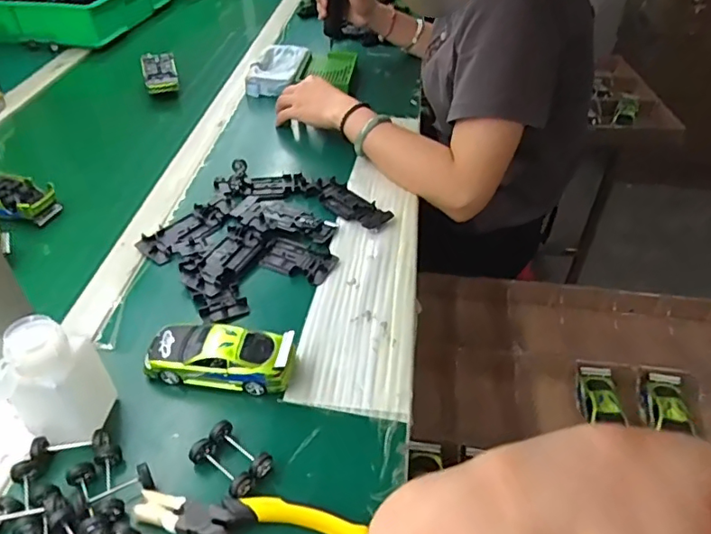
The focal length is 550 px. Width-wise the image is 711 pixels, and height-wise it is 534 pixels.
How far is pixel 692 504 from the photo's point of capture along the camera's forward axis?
0.08 m

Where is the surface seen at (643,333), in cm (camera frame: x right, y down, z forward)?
(43.1, 9.9, 82.4)

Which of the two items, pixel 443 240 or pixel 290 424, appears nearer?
pixel 290 424

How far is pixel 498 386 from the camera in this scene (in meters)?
0.76

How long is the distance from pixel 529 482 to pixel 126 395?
458 millimetres

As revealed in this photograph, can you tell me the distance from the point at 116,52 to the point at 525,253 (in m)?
0.86

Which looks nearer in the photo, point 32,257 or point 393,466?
point 393,466

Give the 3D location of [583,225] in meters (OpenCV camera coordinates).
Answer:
(0.609, -0.110, 1.474)

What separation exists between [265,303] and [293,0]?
94.7 cm

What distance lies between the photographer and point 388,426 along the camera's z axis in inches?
18.15

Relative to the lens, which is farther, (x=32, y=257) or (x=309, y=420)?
(x=32, y=257)

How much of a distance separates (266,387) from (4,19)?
96.6 cm

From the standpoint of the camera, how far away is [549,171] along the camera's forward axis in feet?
2.66

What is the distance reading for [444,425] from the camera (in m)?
0.73

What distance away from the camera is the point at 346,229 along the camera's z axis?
2.118 feet

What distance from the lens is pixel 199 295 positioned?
55.7 centimetres

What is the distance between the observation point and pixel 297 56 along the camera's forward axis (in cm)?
96.3

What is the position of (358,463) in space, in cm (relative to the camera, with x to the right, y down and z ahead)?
(0.3, 15.7, 44.0)

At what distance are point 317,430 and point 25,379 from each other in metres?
0.22

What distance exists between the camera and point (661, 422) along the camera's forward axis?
714mm

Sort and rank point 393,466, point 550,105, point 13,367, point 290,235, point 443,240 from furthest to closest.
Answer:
1. point 443,240
2. point 550,105
3. point 290,235
4. point 393,466
5. point 13,367

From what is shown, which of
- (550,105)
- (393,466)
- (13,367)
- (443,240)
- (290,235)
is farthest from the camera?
(443,240)

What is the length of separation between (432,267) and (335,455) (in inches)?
26.57
